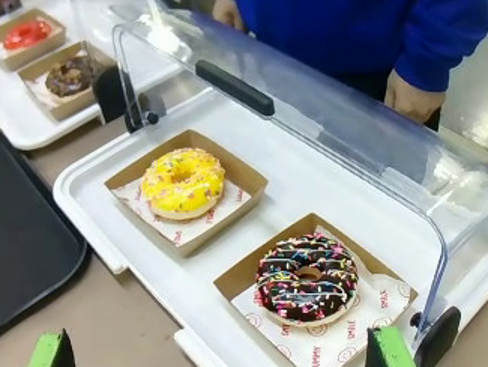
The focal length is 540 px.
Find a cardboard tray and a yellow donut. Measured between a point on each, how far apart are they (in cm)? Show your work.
Cardboard tray: at (239, 170), depth ≈ 60.1 cm
Yellow donut: at (182, 185), depth ≈ 58.4 cm
Gap across the image ≈ 6.3 cm
Depth gap = 60.1 - 58.4 = 1.7 cm
Straight-line distance = √(gap across the image² + depth gap²) = √(6.3² + 1.7²) = 6.5 cm
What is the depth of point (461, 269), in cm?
40.1
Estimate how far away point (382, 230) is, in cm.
55.4
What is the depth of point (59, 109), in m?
0.735
